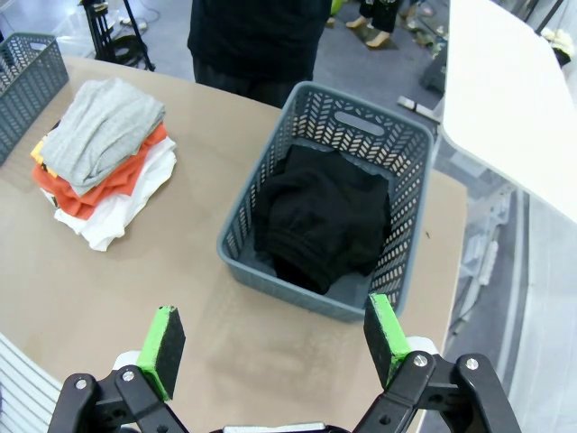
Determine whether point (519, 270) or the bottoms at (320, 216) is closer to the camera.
bottoms at (320, 216)

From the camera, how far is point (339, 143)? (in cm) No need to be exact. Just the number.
55

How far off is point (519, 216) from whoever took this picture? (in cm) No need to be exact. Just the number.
163

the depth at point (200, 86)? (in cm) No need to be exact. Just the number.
60

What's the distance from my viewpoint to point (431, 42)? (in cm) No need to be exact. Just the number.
215

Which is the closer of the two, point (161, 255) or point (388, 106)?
point (161, 255)

